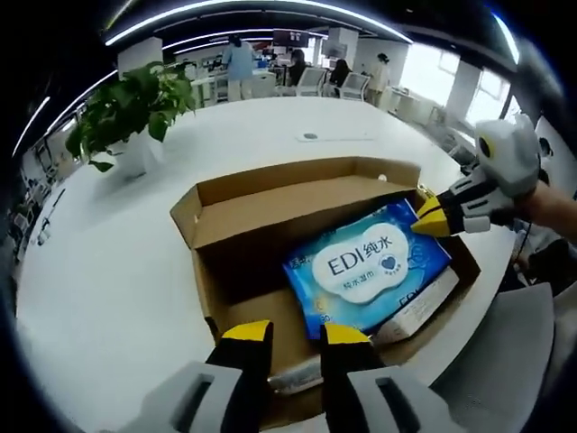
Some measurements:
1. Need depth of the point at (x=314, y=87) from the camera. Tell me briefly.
Approximately 191.8 cm.
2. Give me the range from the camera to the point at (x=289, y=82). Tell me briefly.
That's 185.7 cm.
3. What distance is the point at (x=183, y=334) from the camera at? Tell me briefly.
Depth: 17.4 cm.
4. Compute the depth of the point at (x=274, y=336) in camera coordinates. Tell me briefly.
18.5 cm from the camera.
